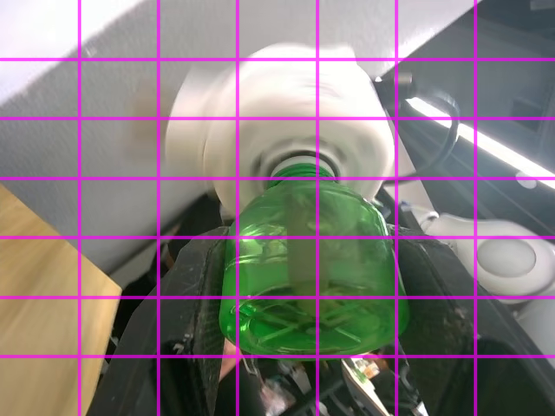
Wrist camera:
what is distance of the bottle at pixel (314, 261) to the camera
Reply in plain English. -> 71 millimetres from the camera.
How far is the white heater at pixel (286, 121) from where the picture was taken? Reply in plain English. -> It's 97 millimetres away.
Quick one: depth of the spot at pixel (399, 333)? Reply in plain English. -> I'd say 77 millimetres.
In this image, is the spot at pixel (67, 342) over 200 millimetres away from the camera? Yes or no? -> Yes.
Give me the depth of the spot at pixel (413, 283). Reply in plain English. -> It's 76 millimetres away.
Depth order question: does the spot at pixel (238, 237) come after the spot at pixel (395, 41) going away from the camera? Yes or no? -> No.
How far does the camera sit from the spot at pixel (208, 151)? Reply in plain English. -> The depth is 106 millimetres.
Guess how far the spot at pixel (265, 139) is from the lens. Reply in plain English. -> Somewhere near 99 millimetres.
